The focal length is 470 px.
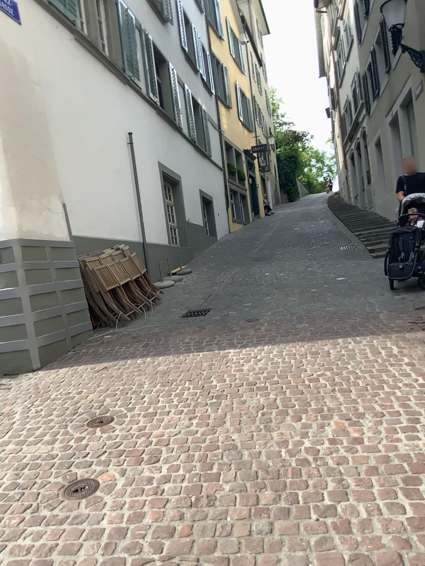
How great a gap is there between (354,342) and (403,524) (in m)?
2.48

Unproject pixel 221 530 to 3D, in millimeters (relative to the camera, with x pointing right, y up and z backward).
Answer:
(43, -1111, -2061)

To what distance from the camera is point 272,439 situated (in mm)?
2771

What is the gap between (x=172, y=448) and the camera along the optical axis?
9.20ft

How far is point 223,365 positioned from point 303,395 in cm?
98

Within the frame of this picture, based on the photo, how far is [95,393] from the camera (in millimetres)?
3793

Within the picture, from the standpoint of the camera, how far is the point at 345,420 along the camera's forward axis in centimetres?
291

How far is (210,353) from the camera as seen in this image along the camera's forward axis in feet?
14.8

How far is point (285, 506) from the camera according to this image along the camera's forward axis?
2.17 metres

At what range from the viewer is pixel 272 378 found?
3.73 metres

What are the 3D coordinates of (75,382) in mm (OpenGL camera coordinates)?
(-1185, -920, -4102)

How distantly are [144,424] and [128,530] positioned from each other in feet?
3.46

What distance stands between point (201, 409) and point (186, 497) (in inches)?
39.2

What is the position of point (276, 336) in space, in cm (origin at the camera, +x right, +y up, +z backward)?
(68, -61, -488)

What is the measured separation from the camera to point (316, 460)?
2518 millimetres

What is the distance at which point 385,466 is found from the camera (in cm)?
239
